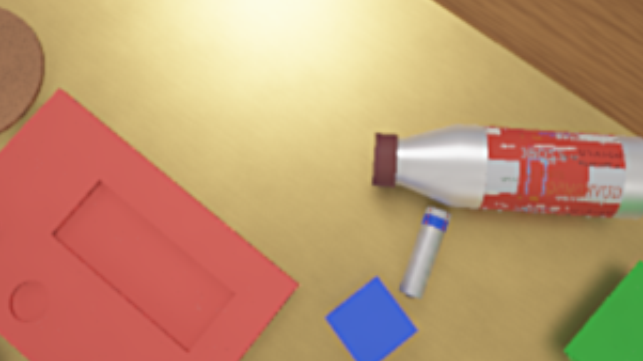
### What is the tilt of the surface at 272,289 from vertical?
89 degrees.

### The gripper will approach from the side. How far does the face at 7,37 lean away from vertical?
90 degrees.

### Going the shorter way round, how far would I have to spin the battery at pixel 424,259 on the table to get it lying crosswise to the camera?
69 degrees.

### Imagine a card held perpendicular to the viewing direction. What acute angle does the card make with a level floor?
9 degrees.

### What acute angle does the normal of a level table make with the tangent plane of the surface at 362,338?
90 degrees.

